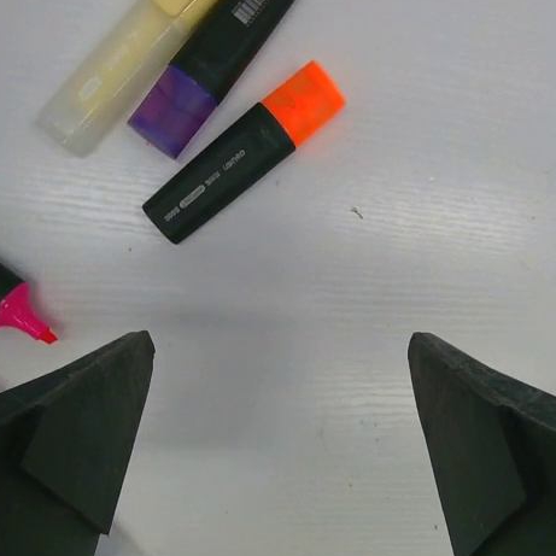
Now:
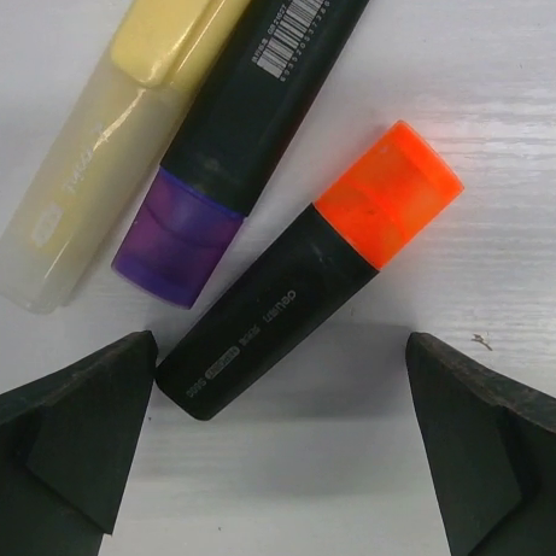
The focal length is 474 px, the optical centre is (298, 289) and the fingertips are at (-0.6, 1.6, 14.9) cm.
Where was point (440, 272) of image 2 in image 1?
[331, 163]
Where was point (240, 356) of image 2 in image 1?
[206, 193]
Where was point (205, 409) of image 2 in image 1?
[177, 233]
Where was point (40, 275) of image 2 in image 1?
[78, 121]
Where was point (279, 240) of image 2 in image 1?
[237, 121]
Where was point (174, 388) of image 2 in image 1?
[156, 214]
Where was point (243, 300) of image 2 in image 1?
[211, 155]
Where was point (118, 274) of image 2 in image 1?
[131, 128]
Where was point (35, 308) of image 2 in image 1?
[69, 146]
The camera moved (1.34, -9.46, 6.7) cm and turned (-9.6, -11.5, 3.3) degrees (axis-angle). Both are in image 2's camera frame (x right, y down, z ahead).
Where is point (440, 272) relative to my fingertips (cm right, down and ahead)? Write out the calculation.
Match in image 1: (331, 163)
Lens distortion: small
Without the rotation = (331, 163) rotated by (9.6, 11.5, -3.3) degrees = (424, 62)
Shift in y = 62 - 272 = -210 px
Pixels from centre = 62 - 289 = -227 px
Depth = (focal length * move down - pixels from centre * move ahead) / shift = (474 * (-9.46) - (-227) * 6.7) / (-210) = (-4484.04 - (-1520.9)) / (-210) = -2963.14 / (-210) = 14.1 cm
Right of the camera = (x - centre x) * depth / focal length = (440 - 298) * 14.1 / 474 = 4.2 cm
Down from the camera = (y - centre y) * depth / focal length = (272 - 289) * 14.1 / 474 = -0.5 cm
From the fingertips = (right, down, depth) - fingertips = (4.2, -0.5, 14.1) - (-0.6, 1.6, 14.9) = (4.8, -2.1, -0.8) cm
Would closing now pinch that exact spot? no
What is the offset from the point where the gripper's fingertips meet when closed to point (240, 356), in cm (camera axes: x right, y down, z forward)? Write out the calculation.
Match in image 1: (206, 193)
Lens distortion: small
Without the rotation = (206, 193) rotated by (9.6, 11.5, -3.3) degrees = (293, 112)
Shift in y = 112 - 356 = -244 px
Pixels from centre = 112 - 289 = -177 px
Depth = (focal length * move down - pixels from centre * move ahead) / shift = (474 * (-9.46) - (-177) * 6.7) / (-244) = (-4484.04 - (-1185.9)) / (-244) = -3298.14 / (-244) = 13.5 cm
Right of the camera = (x - centre x) * depth / focal length = (240 - 298) * 13.5 / 474 = -1.7 cm
Down from the camera = (y - centre y) * depth / focal length = (356 - 289) * 13.5 / 474 = 1.9 cm
From the fingertips = (right, down, depth) - fingertips = (-1.7, 1.9, 13.5) - (-0.6, 1.6, 14.9) = (-1.1, 0.3, -1.4) cm
Would closing now pinch that exact spot? yes
